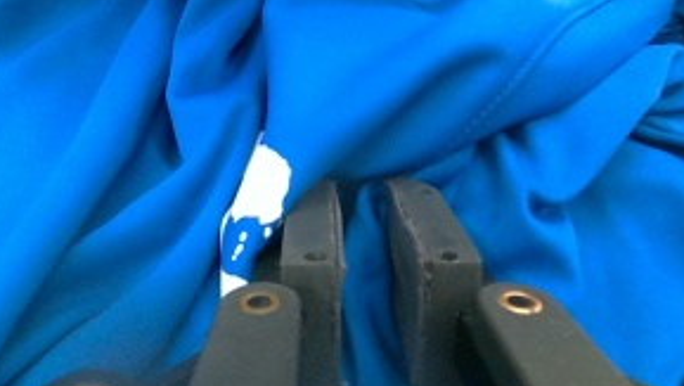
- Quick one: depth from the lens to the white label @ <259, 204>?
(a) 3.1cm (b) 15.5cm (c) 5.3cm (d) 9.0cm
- (d) 9.0cm
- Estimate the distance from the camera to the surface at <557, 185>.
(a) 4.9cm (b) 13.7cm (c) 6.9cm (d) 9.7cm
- (d) 9.7cm
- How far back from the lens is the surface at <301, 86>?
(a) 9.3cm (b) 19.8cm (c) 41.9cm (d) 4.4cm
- (a) 9.3cm
